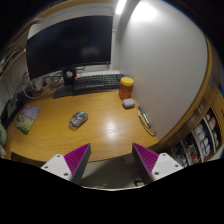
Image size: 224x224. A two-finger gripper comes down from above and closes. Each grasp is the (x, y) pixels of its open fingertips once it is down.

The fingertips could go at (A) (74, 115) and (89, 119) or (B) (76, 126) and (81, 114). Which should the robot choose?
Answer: A

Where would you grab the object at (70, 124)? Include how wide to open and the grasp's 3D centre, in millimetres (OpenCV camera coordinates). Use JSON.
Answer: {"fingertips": [[68, 119], [80, 129]], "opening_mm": 88, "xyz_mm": [-178, 59, 381]}

